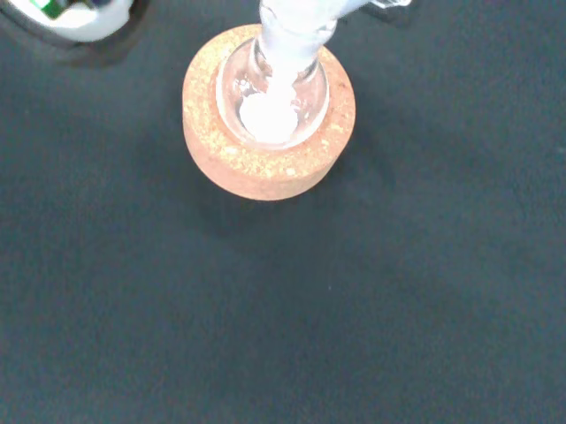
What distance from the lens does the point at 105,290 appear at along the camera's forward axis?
232 millimetres

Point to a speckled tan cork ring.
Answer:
(259, 166)

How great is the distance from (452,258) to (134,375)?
154mm

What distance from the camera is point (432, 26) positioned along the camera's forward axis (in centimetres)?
30.3

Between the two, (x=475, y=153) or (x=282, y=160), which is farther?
(x=475, y=153)

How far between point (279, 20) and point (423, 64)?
143 mm

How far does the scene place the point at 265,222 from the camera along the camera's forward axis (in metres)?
0.252

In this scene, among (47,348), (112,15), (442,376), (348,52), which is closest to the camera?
(47,348)

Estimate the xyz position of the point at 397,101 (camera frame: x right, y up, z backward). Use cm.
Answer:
(5.9, 5.9, -28.4)

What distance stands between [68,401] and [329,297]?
4.57 inches

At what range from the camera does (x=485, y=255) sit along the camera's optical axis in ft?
0.872

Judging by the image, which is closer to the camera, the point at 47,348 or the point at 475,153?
the point at 47,348

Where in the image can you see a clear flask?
(273, 88)

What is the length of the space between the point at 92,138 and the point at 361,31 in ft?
0.496

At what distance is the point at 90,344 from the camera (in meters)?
0.224

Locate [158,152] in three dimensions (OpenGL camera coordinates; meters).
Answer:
(-0.060, 0.029, -0.254)

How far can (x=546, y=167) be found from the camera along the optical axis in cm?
28.7

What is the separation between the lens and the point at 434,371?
0.802 ft

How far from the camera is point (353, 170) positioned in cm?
26.8
